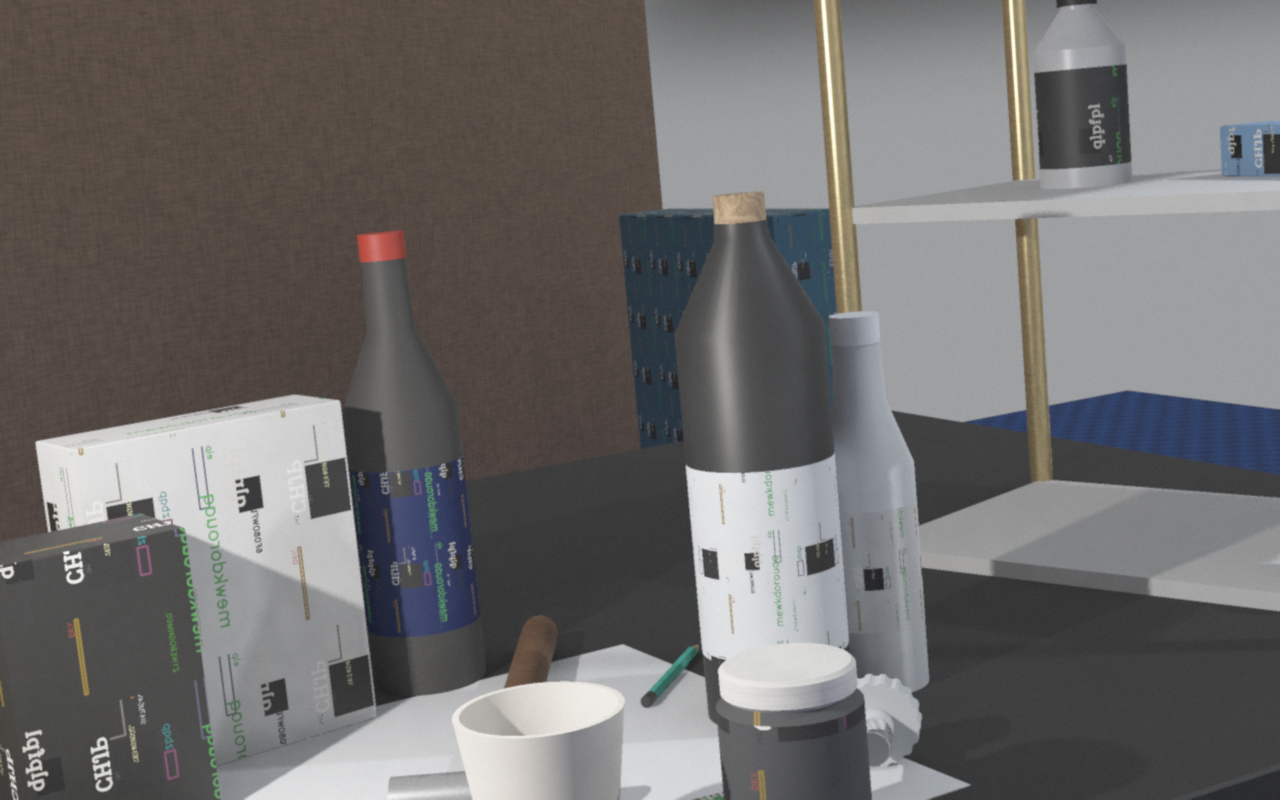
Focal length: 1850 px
The distance from the box at pixel (x=244, y=554) to the bottle at pixel (x=1082, y=101) is 709 mm.
Of the surface at (x=326, y=518) and the bottle at pixel (x=1082, y=101), the lower depth value goes to the surface at (x=326, y=518).
In this image, the depth of the pencil at pixel (x=669, y=677) is roughly 1181 mm.
Of the surface at (x=732, y=333) and the surface at (x=1192, y=541), the camera is closer to the surface at (x=732, y=333).
The segment joining the pencil at pixel (x=669, y=677) and the surface at (x=766, y=510) has a length of 178 mm.
Between the surface at (x=226, y=256) and the box at pixel (x=244, y=554), the one more in the foreground is the box at pixel (x=244, y=554).
